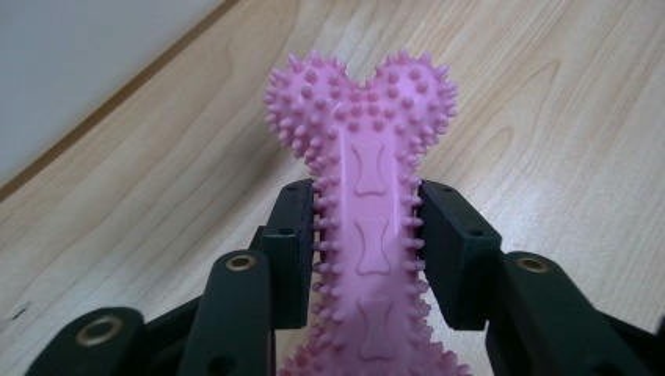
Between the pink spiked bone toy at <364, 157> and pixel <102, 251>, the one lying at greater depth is pixel <102, 251>.
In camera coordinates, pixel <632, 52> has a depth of 17 cm.
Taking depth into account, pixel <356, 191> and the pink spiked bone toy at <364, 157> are 1 cm apart.
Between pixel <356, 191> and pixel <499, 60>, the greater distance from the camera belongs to pixel <499, 60>.
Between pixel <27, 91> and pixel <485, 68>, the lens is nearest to pixel <27, 91>.
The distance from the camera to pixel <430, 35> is 17 cm.
